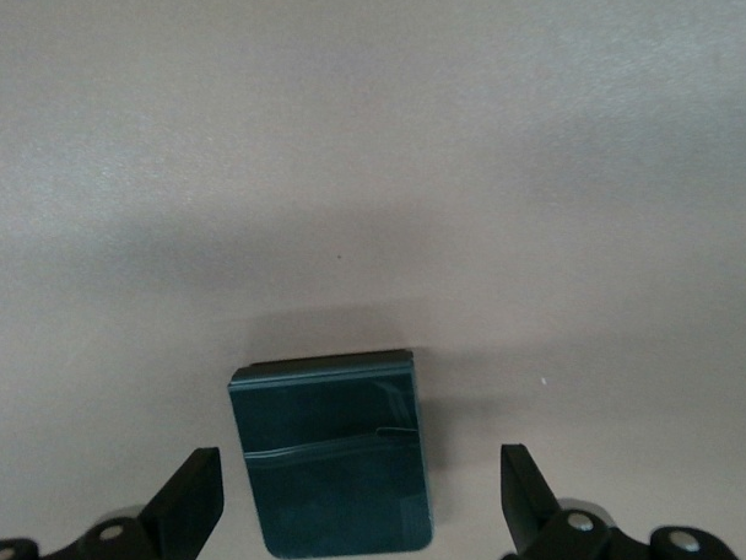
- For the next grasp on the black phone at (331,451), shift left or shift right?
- left
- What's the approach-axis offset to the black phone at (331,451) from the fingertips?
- approximately 1.8 cm
